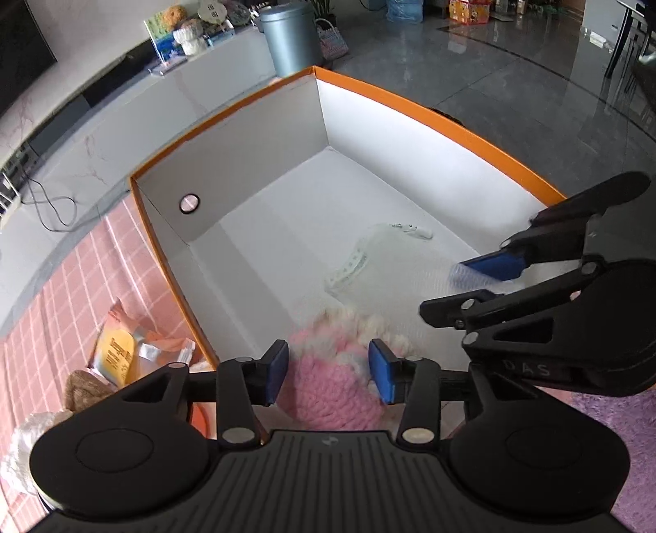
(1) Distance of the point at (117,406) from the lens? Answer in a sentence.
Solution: The range from the camera to the point at (117,406) is 5.7 centimetres.
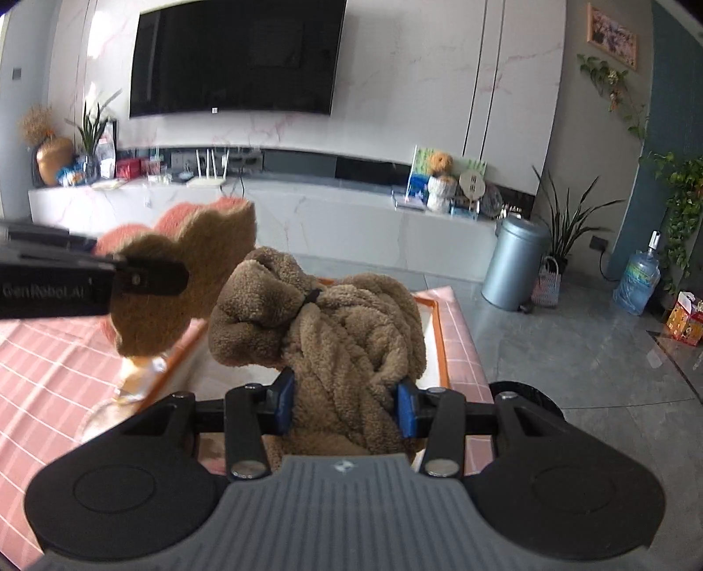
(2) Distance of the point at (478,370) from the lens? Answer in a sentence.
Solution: The range from the camera to the point at (478,370) is 42.9 centimetres.
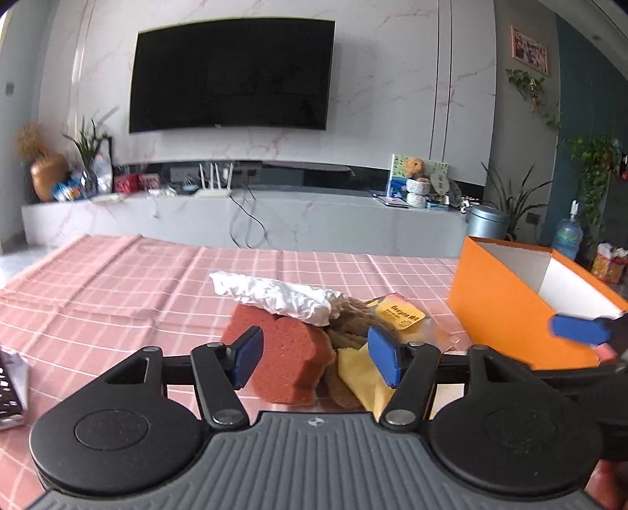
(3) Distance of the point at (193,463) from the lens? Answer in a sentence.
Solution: The range from the camera to the point at (193,463) is 4.4 centimetres.
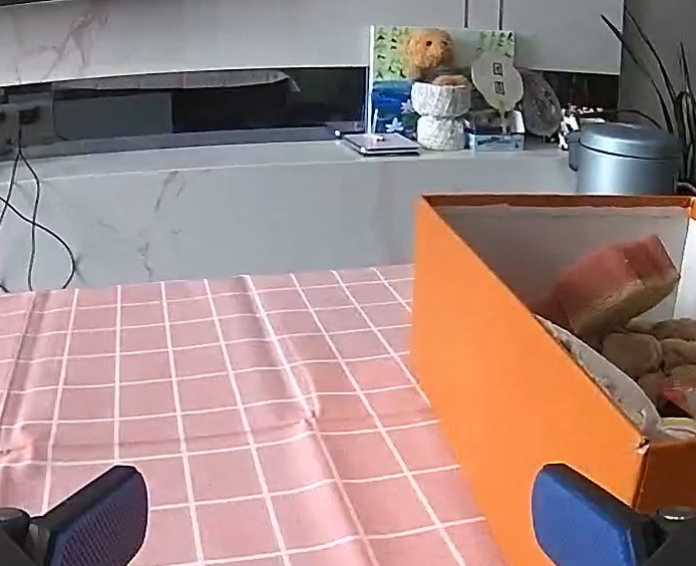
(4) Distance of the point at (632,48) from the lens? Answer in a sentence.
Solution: The range from the camera to the point at (632,48) is 192.0 centimetres.
